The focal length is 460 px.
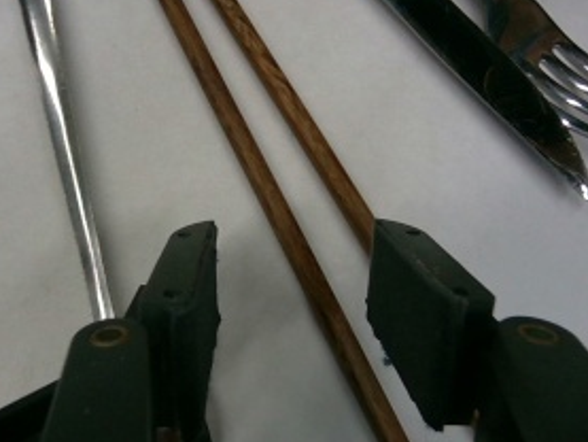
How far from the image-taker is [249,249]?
0.125 metres

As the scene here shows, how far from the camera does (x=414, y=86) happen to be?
13.6 cm

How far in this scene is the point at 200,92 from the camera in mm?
125

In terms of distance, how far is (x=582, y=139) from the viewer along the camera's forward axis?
14.4 centimetres

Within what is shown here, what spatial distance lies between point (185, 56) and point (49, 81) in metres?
0.037

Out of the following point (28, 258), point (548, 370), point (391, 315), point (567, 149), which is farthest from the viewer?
point (567, 149)

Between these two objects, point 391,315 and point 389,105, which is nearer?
point 391,315

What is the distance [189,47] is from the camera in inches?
4.89

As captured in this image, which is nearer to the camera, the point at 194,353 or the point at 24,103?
the point at 194,353

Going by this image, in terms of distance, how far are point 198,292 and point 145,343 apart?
0.041 feet

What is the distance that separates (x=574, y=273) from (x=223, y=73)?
0.116m

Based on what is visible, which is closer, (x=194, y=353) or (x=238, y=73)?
(x=194, y=353)

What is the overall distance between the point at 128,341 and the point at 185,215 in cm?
6.1

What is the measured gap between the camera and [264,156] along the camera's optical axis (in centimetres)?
12.7

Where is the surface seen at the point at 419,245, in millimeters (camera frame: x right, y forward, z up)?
(23, 88, -5)

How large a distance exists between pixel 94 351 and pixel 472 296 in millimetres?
57

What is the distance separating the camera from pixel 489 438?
70 millimetres

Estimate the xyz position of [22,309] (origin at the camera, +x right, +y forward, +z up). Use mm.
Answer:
(-71, 113, -23)

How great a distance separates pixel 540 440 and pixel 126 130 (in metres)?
0.111

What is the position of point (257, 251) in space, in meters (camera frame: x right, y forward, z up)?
(-0.010, 0.125, -0.008)

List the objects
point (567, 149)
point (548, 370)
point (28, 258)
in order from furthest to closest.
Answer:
point (567, 149) > point (28, 258) > point (548, 370)

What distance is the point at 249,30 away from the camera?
127mm

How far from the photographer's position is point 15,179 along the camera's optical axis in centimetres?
11.5
